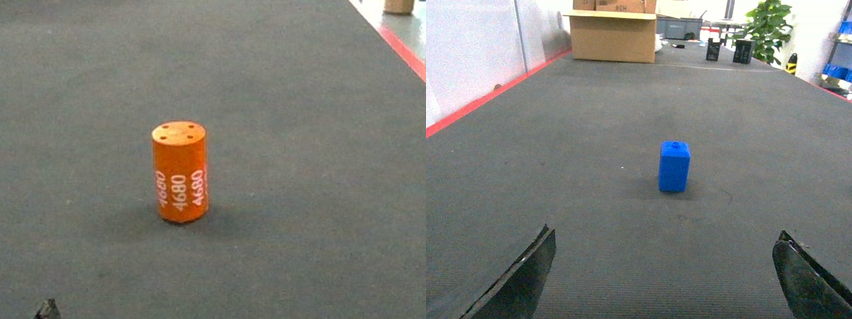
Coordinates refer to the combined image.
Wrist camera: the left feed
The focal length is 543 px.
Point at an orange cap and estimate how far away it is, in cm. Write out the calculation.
Location: (181, 170)
Edges: (178, 121), (182, 223)
Size in pixels = √((182 − 178)² + (223 − 121)²) = 102 px
Actual size ≈ 8.7 cm
Distance from the camera = focal length × actual size ÷ size in pixels = 543 × 8.7 ÷ 102 = 46.3 cm
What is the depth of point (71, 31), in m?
1.05
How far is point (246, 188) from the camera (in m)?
0.52
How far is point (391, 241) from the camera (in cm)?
44.8
